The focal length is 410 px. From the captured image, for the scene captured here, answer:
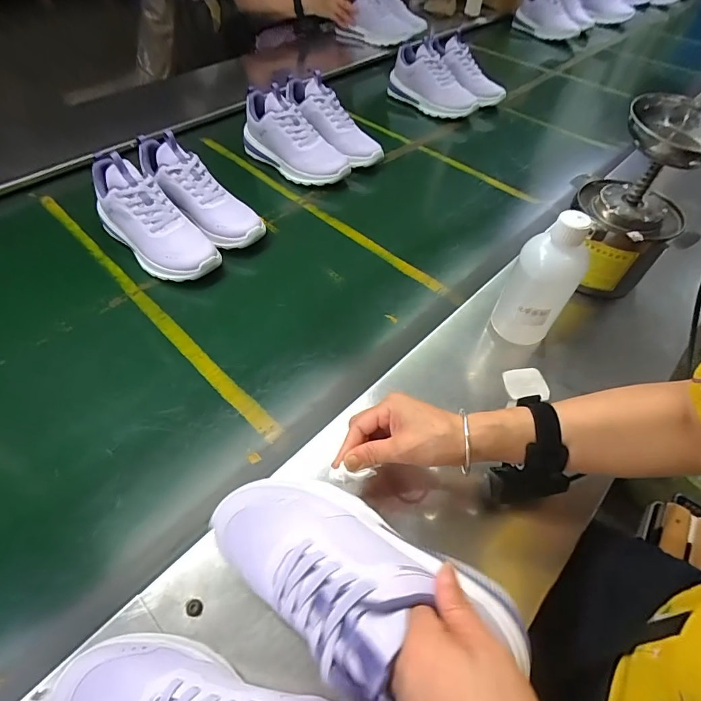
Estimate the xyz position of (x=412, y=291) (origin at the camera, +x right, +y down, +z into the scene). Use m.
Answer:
(0.101, -0.095, 0.661)

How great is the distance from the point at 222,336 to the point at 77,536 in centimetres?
28.6

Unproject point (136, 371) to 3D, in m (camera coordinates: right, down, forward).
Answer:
(-0.279, 0.028, 0.532)

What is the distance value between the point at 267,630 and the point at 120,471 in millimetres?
240

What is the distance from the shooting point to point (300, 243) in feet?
2.357

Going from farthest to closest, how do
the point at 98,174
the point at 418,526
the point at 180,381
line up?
the point at 98,174
the point at 180,381
the point at 418,526

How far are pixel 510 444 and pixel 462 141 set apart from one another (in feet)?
3.453

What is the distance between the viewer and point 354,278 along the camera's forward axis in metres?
0.669

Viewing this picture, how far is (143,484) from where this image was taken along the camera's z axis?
1.488 feet

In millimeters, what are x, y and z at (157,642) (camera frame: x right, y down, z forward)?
(-151, 228, 319)

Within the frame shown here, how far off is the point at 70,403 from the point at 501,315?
0.562m

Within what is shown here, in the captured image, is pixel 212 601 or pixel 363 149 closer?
pixel 212 601

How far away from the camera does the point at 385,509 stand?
41.4cm

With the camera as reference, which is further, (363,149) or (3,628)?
(363,149)

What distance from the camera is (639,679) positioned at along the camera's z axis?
0.304 metres

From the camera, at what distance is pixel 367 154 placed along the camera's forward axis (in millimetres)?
863

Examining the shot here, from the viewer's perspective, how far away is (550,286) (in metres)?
0.479

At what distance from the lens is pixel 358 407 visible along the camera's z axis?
1.595ft

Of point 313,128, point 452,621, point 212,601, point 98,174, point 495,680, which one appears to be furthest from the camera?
point 313,128

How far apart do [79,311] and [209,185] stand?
282 millimetres

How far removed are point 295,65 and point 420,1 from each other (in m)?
1.099

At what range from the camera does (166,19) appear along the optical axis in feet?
6.923
